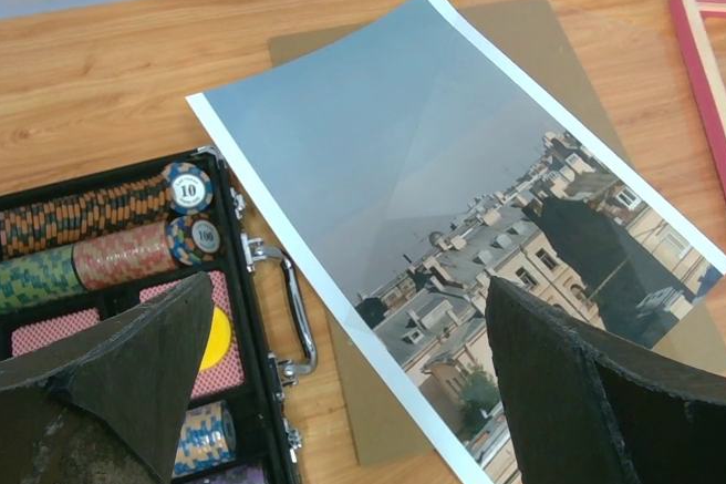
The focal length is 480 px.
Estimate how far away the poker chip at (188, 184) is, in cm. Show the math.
Real size ≈ 4.3 cm
Edge pixels: (182, 162), (196, 212)
Apparent size = √((196 - 182)² + (212 - 162)²) = 52 px
Depth = focal length · real size / apparent size = 480 · 4.3 / 52 = 39.7 cm
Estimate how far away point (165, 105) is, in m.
0.455
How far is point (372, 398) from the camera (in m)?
0.362
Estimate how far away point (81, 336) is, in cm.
9.5
